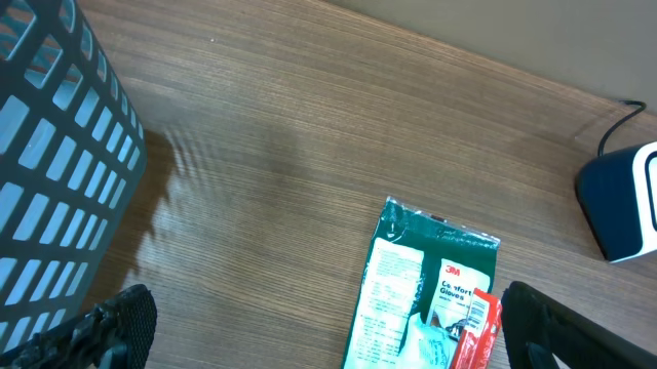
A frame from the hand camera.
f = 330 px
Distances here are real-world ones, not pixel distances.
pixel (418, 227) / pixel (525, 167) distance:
0.168 metres.
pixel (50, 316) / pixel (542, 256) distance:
0.466 metres.
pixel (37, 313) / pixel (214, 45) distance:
0.314 metres.
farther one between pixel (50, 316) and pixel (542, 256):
Pixel (542, 256).
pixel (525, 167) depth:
0.406 metres.
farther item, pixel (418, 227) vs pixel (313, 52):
Pixel (313, 52).
